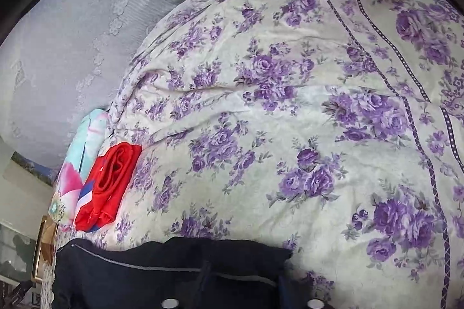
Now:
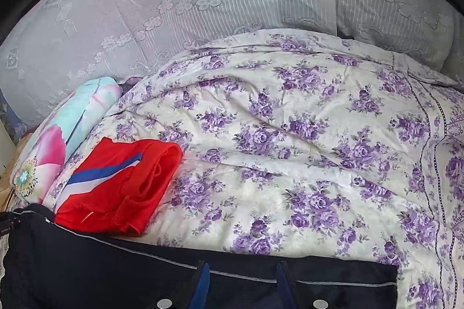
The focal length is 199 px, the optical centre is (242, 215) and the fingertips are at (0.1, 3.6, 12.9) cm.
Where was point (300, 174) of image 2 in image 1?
[197, 120]
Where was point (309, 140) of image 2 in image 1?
[212, 85]
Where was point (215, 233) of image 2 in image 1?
[145, 199]
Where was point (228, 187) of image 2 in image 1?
[160, 158]
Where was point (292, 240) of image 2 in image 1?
[189, 185]
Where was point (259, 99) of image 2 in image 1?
[172, 76]
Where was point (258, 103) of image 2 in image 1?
[172, 79]
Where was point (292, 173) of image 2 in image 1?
[192, 123]
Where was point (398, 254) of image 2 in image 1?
[322, 163]
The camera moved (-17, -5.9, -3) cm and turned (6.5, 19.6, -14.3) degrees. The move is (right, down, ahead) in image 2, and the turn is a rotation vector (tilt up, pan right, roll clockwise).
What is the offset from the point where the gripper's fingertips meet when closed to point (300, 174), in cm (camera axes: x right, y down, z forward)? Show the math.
Match in image 1: (197, 120)
Lens distortion: large, but it mostly cancels out here
With the camera's turn undone = (197, 120) rotated by (-6.5, -19.6, 14.3) degrees = (147, 119)
Parallax in x = 147 - 300 = -153 px
Pixels from centre = 147 - 242 = -95 px
Depth = (focal length · move right - pixels from centre · move ahead) / parallax = (199 · (-17) - (-95) · (-3)) / (-153) = (-3383 - 285) / (-153) = -3668 / (-153) = 24.0 cm
Right of the camera ≈ 7.3 cm
Down from the camera ≈ -5.2 cm
From the fingertips = (right, down, depth) - fingertips = (7.3, -5.2, 24.0) - (0.1, 3.6, 12.9) = (7.2, -8.8, 11.1) cm
Would the fingertips close on that exact spot? no
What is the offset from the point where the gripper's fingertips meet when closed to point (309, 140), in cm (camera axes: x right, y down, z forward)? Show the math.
Match in image 1: (212, 85)
Lens distortion: large, but it mostly cancels out here
With the camera's turn undone = (212, 85) rotated by (-6.5, -19.6, 14.3) degrees = (174, 94)
Parallax in x = 174 - 309 = -135 px
Pixels from centre = 174 - 242 = -68 px
Depth = (focal length · move right - pixels from centre · move ahead) / parallax = (199 · (-17) - (-68) · (-3)) / (-135) = (-3383 - 204) / (-135) = -3587 / (-135) = 26.6 cm
Right of the camera ≈ 9.8 cm
Down from the camera ≈ -11.1 cm
From the fingertips = (right, down, depth) - fingertips = (9.8, -11.1, 26.6) - (0.1, 3.6, 12.9) = (9.7, -14.7, 13.7) cm
Would the fingertips close on that exact spot? no
